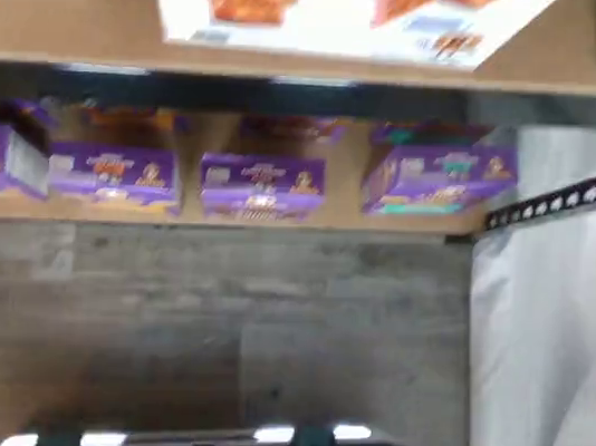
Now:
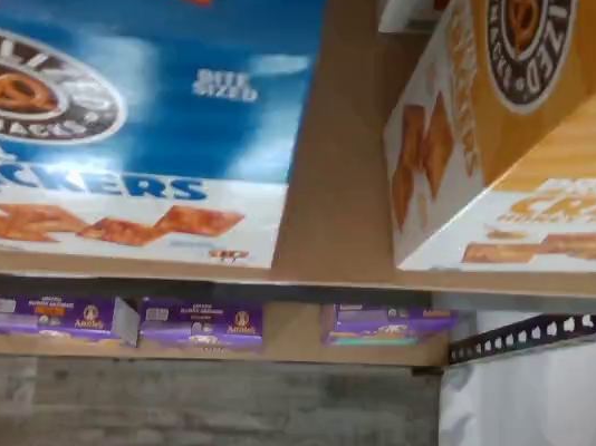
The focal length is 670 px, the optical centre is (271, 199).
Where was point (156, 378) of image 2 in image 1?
[195, 246]
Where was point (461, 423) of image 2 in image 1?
[496, 287]
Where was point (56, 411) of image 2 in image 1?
[96, 277]
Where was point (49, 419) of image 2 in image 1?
[90, 285]
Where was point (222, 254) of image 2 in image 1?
[449, 44]
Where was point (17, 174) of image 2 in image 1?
out of view
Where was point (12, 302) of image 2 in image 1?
[70, 160]
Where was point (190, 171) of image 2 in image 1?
out of view
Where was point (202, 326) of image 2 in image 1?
[264, 186]
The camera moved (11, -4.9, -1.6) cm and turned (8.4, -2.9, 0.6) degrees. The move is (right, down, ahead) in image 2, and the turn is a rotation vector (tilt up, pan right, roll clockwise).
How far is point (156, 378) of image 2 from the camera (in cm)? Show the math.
In image 1: (195, 246)
Lens distortion: small
Corrected for the turn = (195, 246) rotated by (-8.4, 2.9, -0.6) degrees = (229, 347)
Disparity in x = 229 − 156 = 73 px
Pixels from centre = 229 − 271 = -42 px
Depth = (focal length × move right − pixels from centre × move ahead) / disparity = (670 × 11 − (-42) × (-1.6)) / 73 = (7370 − 67.2) / 73 = 7302.8 / 73 = 100.0 cm
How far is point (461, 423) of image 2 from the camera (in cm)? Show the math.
In image 1: (496, 287)
Lens distortion: small
Corrected for the turn = (496, 287) rotated by (-8.4, 2.9, -0.6) degrees = (544, 390)
Disparity in x = 544 − 461 = 83 px
Pixels from centre = 544 − 271 = 273 px
Depth = (focal length × move right − pixels from centre × move ahead) / disparity = (670 × 11 − 273 × (-1.6)) / 83 = (7370 − (-436.8)) / 83 = 7806.8 / 83 = 94.1 cm
